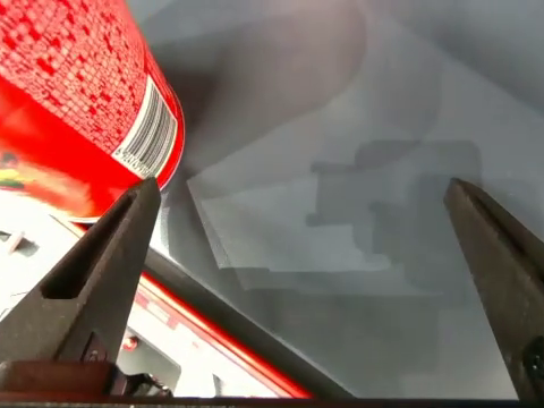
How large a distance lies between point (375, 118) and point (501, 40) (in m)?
0.069

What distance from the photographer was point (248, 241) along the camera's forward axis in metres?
0.136

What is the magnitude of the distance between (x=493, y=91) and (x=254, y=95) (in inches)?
3.95

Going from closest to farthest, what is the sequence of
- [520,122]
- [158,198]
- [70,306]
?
1. [70,306]
2. [158,198]
3. [520,122]

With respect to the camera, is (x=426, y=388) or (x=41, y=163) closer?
(x=41, y=163)

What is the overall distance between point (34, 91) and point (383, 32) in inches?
5.37

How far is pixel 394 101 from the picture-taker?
0.499 feet

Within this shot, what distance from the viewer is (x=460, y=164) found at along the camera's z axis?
0.485 ft

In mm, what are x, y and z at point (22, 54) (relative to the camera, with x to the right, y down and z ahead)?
(-47, -28, 70)

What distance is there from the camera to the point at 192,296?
133 millimetres

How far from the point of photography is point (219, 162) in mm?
142

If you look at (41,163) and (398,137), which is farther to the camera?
(398,137)

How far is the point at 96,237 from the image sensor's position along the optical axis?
9.4 cm

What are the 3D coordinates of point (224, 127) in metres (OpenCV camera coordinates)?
(-0.018, -0.030, 0.145)

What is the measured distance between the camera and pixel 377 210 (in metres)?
0.142

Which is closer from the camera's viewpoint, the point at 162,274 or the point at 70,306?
the point at 70,306

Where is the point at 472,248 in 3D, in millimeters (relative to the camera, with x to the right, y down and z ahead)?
(58, 13, 108)

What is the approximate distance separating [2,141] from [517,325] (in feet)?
0.403

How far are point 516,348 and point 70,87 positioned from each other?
0.119 m

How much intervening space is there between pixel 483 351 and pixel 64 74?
155 mm

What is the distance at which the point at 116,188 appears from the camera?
11.7 centimetres

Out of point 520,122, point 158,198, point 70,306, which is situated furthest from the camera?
point 520,122

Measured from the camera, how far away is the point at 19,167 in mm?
89
